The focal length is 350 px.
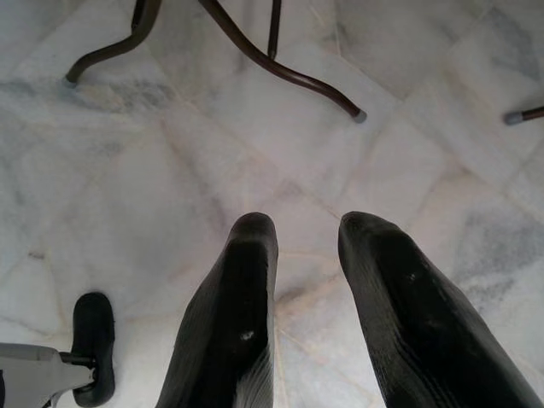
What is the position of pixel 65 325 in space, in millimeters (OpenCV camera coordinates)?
(-394, 232, 657)

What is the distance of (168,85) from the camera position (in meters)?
0.760

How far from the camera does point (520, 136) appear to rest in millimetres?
770

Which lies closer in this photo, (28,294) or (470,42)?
(28,294)

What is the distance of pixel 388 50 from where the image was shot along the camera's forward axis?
0.815 meters

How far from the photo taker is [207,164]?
0.725 m

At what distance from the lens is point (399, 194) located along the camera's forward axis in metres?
0.719

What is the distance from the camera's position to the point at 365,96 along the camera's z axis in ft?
2.520

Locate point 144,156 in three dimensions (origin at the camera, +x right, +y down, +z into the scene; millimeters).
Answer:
(-269, -100, 727)

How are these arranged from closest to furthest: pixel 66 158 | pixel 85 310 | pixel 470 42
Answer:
pixel 85 310 < pixel 66 158 < pixel 470 42

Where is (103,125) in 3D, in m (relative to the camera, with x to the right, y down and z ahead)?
(-0.365, -0.169, 0.743)

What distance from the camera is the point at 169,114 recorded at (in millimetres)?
746

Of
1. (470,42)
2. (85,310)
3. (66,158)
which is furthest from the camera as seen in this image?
(470,42)

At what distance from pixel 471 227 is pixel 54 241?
85.0 cm

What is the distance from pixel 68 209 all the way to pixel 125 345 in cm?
29.6

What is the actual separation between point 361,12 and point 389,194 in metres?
0.466

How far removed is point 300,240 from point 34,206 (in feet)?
1.803

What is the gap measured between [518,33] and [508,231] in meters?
0.528

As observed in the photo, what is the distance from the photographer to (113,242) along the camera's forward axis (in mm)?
689

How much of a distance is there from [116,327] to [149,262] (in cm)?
13.3

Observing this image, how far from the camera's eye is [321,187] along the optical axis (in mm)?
719

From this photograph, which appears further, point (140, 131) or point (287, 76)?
point (140, 131)

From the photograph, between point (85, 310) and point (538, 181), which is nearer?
point (85, 310)
